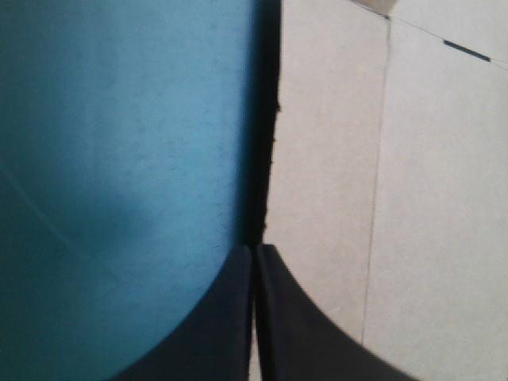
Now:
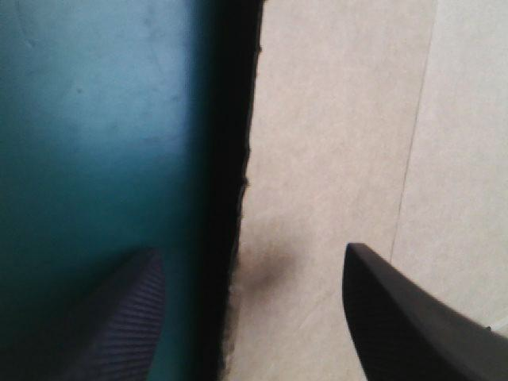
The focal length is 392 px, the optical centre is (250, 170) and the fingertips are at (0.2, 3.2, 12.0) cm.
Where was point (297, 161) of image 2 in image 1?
[294, 219]
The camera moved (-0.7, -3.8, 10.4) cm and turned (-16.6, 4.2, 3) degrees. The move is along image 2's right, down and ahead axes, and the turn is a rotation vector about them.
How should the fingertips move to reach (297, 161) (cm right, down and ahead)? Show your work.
Same point in image 1: (294, 219)
Lens distortion: small
Without the rotation = (294, 219) rotated by (16.6, -4.2, -3) degrees = (265, 103)
Disparity in y = 103 - 161 = -58 px
Pixels from centre = 103 - 170 = -67 px
Depth = (focal length · move down - pixels from centre · move ahead) / disparity = (392 · (-3.8) - (-67) · 10.4) / (-58) = (-1489.6 - (-696.8)) / (-58) = -792.8 / (-58) = 13.7 cm
Right of the camera = (x - centre x) · depth / focal length = (297 - 250) · 13.7 / 392 = 1.6 cm
Down from the camera = (y - centre y) · depth / focal length = (161 - 170) · 13.7 / 392 = -0.3 cm
From the fingertips = (right, down, depth) - fingertips = (1.6, -0.3, 13.7) - (0.2, 3.2, 12.0) = (1.4, -3.5, 1.7) cm
Would closing now pinch that exact spot? no
